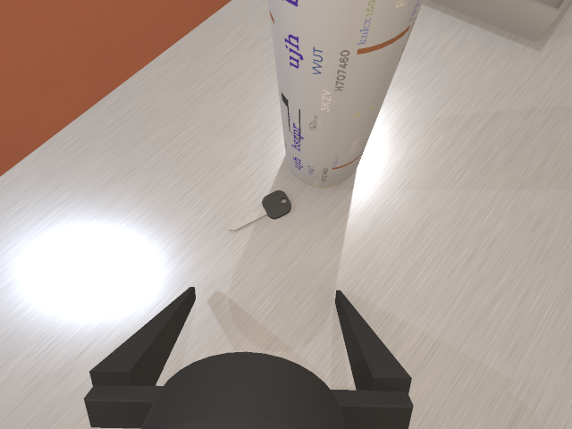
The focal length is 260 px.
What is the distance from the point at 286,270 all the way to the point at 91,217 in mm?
146

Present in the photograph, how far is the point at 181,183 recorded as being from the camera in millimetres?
192

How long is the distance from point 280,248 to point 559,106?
0.764 feet

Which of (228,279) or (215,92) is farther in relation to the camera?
(215,92)

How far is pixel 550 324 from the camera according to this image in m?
0.15

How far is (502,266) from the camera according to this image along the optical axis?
160 millimetres

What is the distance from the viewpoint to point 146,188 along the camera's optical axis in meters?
0.19

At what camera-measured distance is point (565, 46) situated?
0.21 meters

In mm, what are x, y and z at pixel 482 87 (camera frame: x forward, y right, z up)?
(204, 154, 100)

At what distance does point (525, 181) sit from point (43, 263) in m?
0.33

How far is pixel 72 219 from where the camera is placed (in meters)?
0.19

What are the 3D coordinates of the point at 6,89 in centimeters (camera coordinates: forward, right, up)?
(42.3, -45.3, 20.2)

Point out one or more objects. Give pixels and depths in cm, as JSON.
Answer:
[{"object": "key", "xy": [268, 209], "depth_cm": 17.8}, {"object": "can", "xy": [334, 78], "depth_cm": 9.4}]

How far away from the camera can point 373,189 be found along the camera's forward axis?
182 mm

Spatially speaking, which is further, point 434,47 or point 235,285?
point 434,47

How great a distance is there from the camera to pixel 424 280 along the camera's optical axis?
0.525 feet

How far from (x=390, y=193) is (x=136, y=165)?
189mm

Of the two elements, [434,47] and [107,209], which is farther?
[434,47]
